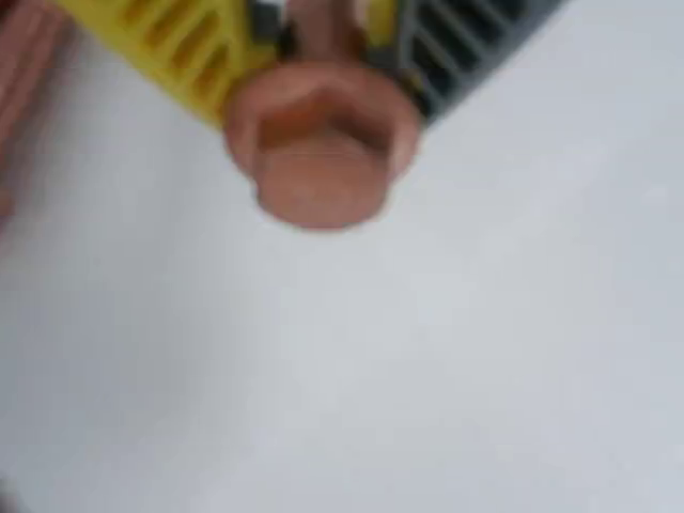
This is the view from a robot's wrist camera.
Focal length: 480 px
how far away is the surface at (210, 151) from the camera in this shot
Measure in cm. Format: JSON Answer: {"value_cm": 18.9}
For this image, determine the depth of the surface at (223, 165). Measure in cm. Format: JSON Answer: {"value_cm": 19.0}
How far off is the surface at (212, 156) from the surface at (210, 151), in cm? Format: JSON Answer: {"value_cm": 0.2}
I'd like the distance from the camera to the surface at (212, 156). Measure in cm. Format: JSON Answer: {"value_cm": 19.0}
